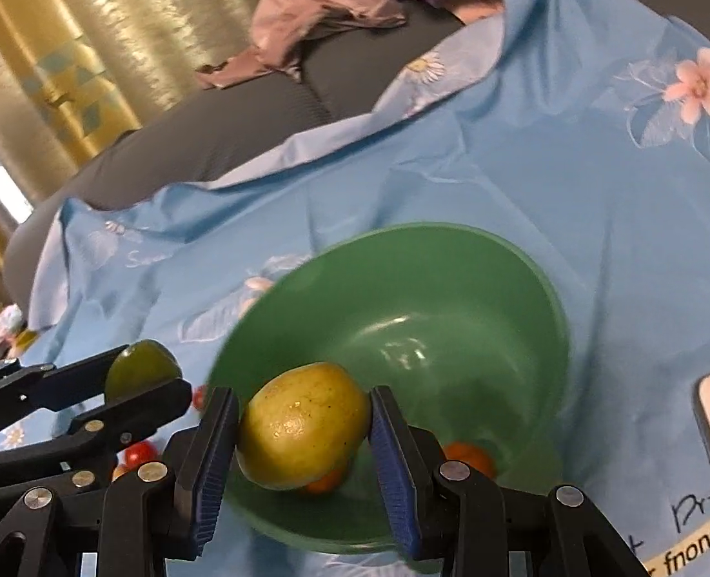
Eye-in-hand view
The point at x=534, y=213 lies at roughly 0.342m from the camera.
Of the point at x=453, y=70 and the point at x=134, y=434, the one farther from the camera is the point at x=453, y=70.
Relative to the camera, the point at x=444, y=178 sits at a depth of 0.434m.
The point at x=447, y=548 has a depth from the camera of 0.065m.
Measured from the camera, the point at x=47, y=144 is 0.846m away.
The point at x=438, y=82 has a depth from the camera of 0.496m.
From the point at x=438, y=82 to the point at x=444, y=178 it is 0.174m.
